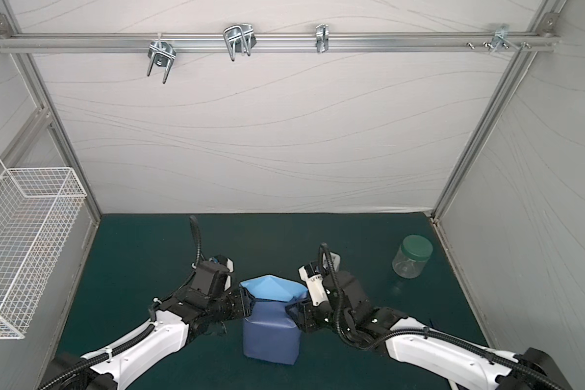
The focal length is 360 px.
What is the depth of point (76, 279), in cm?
113.2
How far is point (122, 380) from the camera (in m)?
0.47
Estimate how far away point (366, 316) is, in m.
0.67
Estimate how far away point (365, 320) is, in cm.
67.3
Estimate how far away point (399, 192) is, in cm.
121.5
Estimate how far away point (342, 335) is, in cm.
66.2
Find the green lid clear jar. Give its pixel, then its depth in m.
(411, 260), 1.027 m
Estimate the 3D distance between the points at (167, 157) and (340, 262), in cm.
61.5
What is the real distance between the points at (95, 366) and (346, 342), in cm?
42.0
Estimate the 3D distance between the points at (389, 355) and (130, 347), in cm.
42.3
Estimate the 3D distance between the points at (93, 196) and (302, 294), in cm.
80.2
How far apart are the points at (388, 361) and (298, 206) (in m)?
0.72
